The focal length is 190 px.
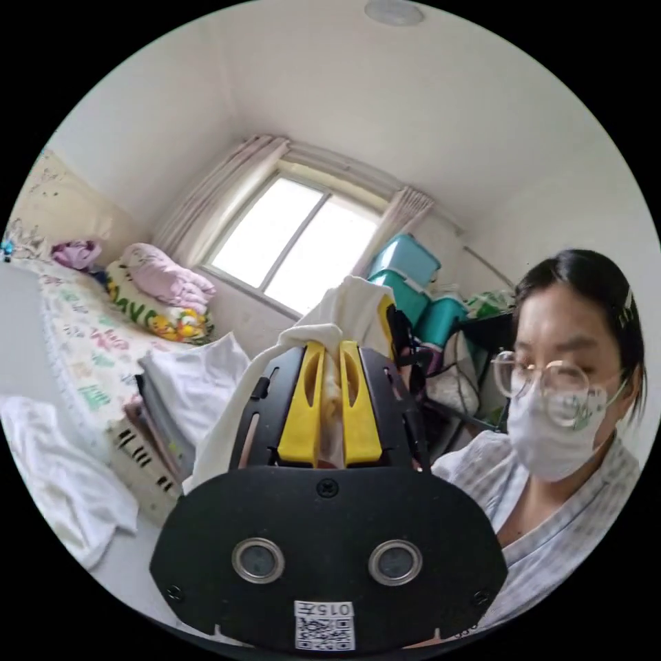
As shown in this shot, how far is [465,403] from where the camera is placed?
80.5 cm

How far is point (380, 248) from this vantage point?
1.645m

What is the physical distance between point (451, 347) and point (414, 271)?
0.554 meters

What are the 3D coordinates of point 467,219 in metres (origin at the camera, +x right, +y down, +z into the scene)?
(1.684, -1.478, 1.827)

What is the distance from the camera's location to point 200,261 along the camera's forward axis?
1721 millimetres

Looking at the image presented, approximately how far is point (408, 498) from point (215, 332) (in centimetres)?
194.6

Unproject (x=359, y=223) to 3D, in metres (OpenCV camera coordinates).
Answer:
(0.285, -1.328, 2.042)

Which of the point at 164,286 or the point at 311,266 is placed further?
the point at 311,266

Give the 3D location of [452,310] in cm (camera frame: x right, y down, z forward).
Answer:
(74.5, -16.6, 109.1)

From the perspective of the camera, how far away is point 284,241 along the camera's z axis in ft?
6.435

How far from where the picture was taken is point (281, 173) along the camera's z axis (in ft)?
6.471

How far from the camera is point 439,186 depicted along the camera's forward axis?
163.3 centimetres

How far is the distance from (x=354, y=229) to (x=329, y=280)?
71.5 centimetres

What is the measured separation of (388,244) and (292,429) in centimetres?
153.7

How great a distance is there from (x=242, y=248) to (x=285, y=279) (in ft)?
2.177

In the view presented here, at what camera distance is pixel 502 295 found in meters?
0.777

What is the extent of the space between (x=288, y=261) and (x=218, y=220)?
91.9 centimetres

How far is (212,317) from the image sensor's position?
5.159 ft

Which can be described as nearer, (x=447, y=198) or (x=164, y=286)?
(x=164, y=286)

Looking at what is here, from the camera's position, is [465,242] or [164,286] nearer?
[164,286]

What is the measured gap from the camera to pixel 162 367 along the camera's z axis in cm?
36.6
